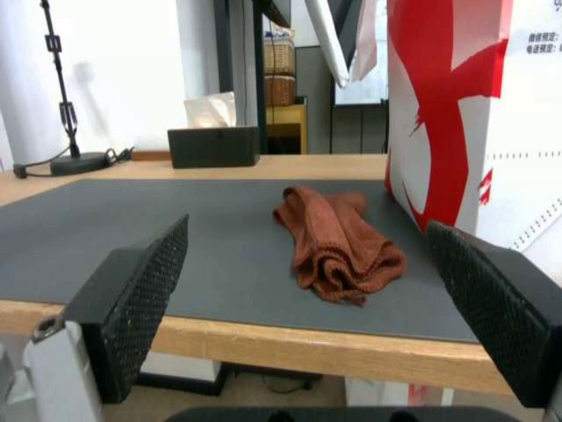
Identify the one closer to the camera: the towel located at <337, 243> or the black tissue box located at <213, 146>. the towel
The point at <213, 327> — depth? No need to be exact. approximately 0.25 m
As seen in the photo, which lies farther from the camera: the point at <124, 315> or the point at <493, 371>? the point at <493, 371>
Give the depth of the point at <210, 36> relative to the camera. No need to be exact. approximately 1.04 m
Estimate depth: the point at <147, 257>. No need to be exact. approximately 0.09 m
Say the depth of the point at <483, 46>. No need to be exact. approximately 0.23 m
